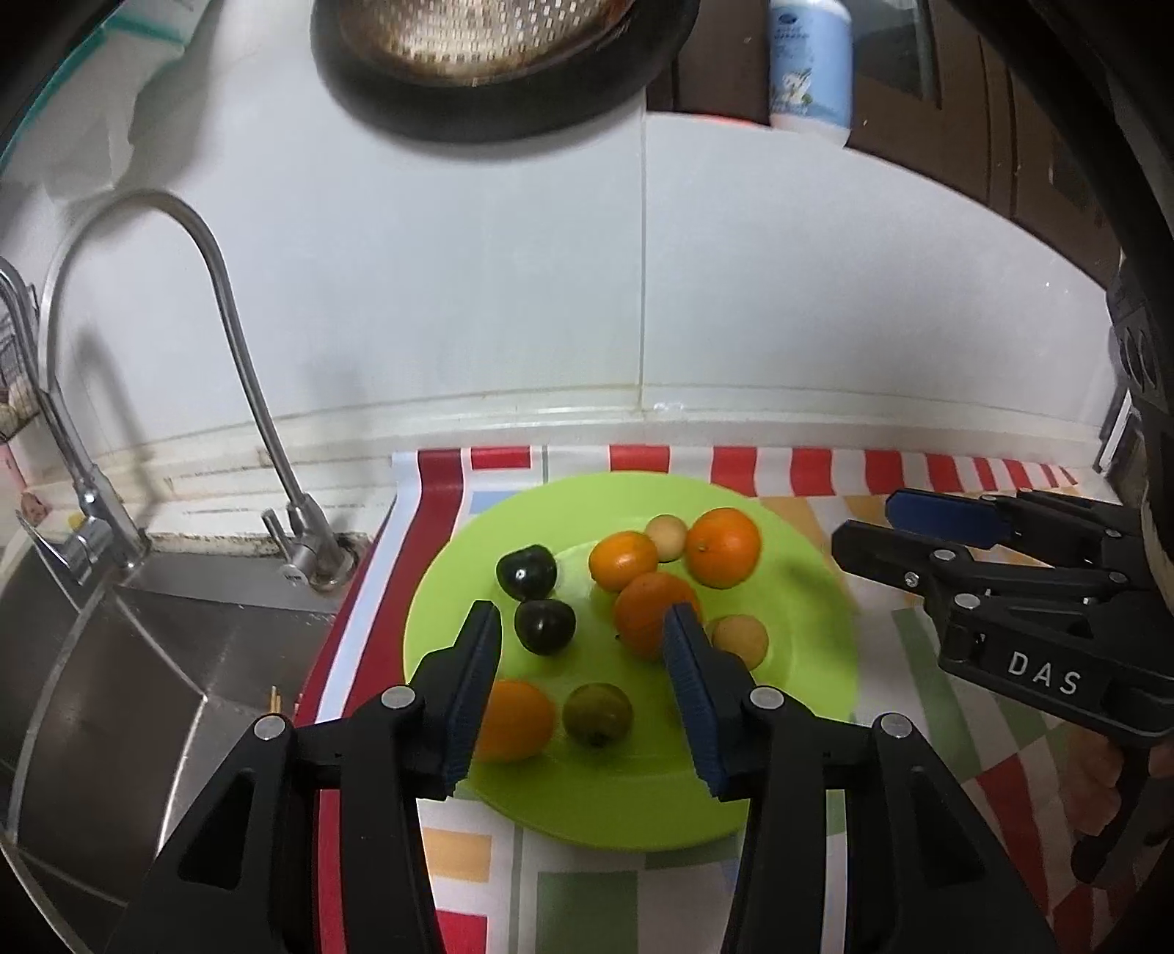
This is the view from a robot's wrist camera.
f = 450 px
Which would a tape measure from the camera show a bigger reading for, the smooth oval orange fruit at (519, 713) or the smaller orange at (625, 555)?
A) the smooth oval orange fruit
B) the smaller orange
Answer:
B
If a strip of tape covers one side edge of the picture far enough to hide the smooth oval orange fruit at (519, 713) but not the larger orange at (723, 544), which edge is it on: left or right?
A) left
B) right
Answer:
A
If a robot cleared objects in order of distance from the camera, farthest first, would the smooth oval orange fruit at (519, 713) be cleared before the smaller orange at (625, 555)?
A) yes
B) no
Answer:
B
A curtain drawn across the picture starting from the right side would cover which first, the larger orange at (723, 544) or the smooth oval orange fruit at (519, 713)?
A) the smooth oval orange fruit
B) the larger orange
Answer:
B
